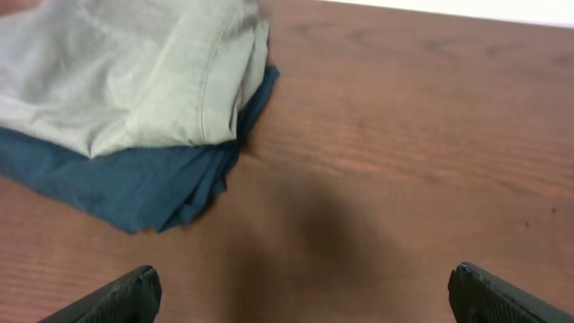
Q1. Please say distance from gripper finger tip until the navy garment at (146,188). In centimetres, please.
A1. 18.8 cm

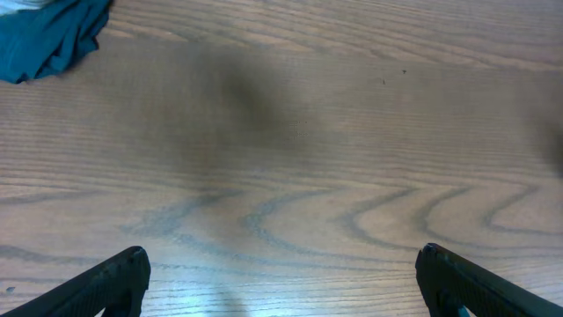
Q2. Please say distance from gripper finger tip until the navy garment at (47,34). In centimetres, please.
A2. 34.0 cm

